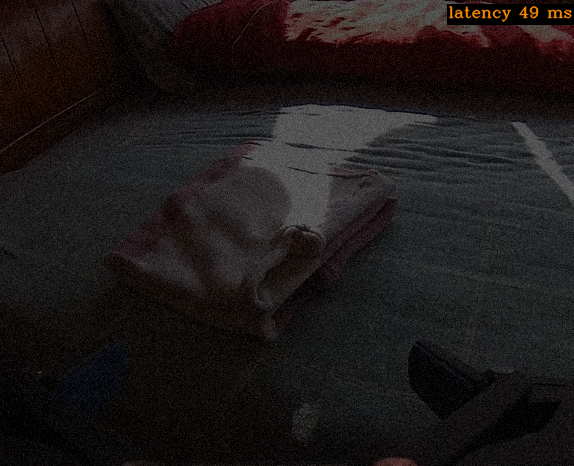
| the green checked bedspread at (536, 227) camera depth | 43 cm |
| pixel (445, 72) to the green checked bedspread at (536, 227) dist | 51 cm |
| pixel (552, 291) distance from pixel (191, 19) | 112 cm |
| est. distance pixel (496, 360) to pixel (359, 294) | 13 cm |
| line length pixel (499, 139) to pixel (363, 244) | 37 cm |
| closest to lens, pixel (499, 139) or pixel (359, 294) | pixel (359, 294) |
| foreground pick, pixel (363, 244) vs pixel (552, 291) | pixel (552, 291) |
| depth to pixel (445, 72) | 81 cm |
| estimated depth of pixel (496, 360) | 30 cm |
